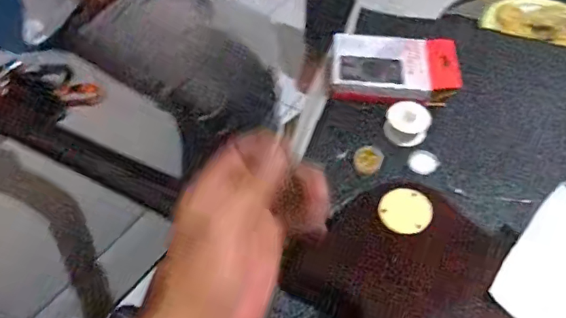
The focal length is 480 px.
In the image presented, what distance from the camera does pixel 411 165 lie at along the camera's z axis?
0.594m

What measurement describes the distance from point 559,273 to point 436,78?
315 millimetres

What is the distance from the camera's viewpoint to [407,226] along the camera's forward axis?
1.553ft

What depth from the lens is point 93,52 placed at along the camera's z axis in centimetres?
91.6

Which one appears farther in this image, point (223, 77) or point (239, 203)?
point (223, 77)

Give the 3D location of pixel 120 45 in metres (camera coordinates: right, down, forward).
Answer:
(-0.288, -0.204, 0.909)

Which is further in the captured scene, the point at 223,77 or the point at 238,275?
the point at 223,77

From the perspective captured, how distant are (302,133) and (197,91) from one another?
0.265 meters

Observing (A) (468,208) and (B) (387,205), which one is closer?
(B) (387,205)

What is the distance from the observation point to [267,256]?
1.026 feet

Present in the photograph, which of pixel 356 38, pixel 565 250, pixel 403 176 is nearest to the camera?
pixel 565 250

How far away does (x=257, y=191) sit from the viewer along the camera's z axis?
0.986ft

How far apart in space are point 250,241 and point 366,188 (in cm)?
29.6

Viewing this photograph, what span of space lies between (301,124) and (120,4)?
45.4cm

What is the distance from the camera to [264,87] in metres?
0.820

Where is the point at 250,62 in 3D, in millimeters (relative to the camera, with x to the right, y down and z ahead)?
(-49, -158, 808)

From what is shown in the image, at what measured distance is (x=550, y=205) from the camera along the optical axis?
1.509 ft

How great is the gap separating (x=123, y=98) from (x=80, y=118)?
7.7cm

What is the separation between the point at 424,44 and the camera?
2.313ft

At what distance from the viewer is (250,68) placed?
81.0 cm

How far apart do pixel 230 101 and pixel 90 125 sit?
0.817ft

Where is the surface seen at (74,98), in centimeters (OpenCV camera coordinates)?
(-34.3, -10.0, 84.4)

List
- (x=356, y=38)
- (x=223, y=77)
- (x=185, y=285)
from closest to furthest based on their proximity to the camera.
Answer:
(x=185, y=285) < (x=356, y=38) < (x=223, y=77)
